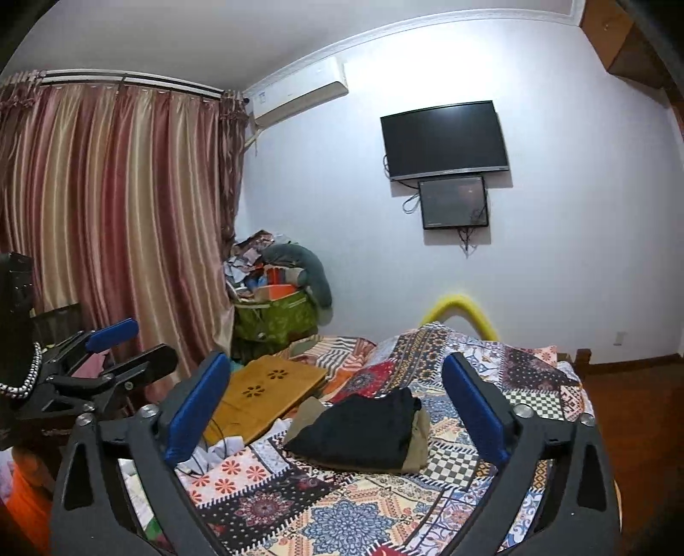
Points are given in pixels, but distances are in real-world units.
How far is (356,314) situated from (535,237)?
1325 millimetres

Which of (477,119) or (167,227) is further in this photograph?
(167,227)

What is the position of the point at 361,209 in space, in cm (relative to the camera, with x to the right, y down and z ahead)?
(18.4, -50.2, 173.1)

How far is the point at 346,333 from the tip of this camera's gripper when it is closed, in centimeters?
189.0

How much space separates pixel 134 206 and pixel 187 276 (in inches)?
24.49

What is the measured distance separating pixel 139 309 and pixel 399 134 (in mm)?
1931

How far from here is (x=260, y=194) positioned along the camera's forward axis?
216.4 centimetres

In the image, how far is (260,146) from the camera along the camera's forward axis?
2.071 metres

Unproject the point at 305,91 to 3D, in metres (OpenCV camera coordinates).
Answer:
(-0.214, -1.437, 1.587)

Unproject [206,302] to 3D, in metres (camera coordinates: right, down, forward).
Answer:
(-0.900, 0.132, 1.723)

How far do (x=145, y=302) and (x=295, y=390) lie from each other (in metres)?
1.167

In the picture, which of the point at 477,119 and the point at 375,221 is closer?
the point at 477,119

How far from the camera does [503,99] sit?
1.058m

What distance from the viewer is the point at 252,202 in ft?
7.303

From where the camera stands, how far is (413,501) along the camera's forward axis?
31.1 centimetres

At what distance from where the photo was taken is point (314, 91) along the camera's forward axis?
1559 millimetres

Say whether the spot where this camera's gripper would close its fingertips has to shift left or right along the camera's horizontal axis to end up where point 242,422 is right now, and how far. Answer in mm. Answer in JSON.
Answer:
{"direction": "left", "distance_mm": 276}

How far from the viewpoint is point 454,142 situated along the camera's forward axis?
4.108 ft

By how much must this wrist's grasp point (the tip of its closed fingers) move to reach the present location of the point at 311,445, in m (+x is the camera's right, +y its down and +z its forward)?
(-0.045, 0.287, 0.330)

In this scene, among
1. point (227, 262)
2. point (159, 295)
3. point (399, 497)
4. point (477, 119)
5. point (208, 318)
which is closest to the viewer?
point (399, 497)

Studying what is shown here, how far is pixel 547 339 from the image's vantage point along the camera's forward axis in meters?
1.240

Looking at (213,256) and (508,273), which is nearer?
(508,273)

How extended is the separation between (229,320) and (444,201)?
1625 millimetres

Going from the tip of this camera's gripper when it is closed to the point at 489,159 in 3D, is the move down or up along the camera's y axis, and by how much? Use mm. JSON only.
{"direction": "up", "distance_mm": 733}

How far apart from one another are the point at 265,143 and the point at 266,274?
118.6cm

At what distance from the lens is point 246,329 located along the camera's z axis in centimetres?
182.7

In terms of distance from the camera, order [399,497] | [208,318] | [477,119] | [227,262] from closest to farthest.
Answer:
1. [399,497]
2. [477,119]
3. [208,318]
4. [227,262]
